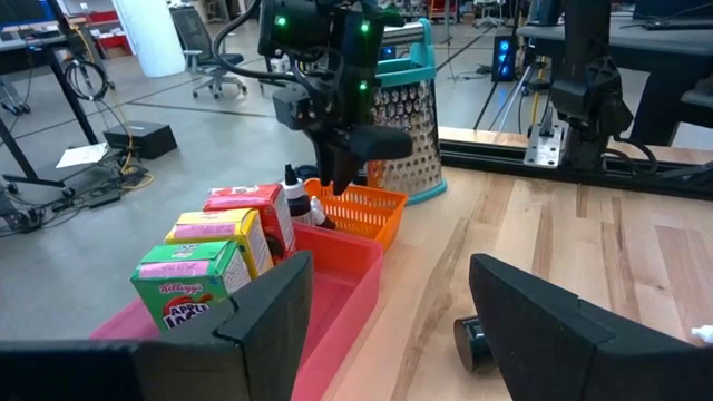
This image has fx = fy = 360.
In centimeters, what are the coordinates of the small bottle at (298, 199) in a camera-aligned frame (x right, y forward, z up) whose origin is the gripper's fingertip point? -8.3, 31.9, 2.4
